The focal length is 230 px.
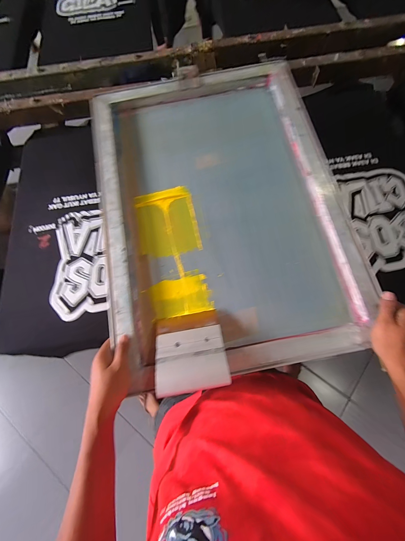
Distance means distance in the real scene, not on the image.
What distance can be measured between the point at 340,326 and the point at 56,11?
1.395m

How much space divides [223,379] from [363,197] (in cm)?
54.7

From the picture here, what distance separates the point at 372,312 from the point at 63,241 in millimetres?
675

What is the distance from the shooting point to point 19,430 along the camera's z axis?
4.545 feet

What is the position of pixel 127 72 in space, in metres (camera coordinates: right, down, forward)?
(-0.233, -0.617, 0.730)

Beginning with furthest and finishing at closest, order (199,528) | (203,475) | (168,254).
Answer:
(168,254) → (203,475) → (199,528)

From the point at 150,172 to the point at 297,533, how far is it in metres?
0.576

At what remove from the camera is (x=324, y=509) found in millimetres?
186

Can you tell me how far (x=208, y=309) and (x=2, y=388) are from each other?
1679 mm

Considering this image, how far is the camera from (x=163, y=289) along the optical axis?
0.455 metres

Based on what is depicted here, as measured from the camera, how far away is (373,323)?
0.393 m

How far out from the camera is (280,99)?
0.547 metres

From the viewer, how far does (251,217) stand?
482 mm

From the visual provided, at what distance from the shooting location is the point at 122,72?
730 mm

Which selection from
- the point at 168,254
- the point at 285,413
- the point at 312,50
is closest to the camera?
the point at 285,413

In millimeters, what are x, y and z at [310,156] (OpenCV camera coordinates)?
(229, -240, 493)

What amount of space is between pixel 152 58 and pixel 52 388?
1885 millimetres

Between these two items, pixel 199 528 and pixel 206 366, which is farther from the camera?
pixel 206 366

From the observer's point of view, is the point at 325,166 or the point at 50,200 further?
the point at 50,200

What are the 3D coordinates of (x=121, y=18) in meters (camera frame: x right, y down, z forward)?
(-0.294, -0.909, 0.845)

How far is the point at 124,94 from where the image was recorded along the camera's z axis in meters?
0.574

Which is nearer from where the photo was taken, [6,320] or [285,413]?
[285,413]

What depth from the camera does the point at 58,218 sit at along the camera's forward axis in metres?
0.596
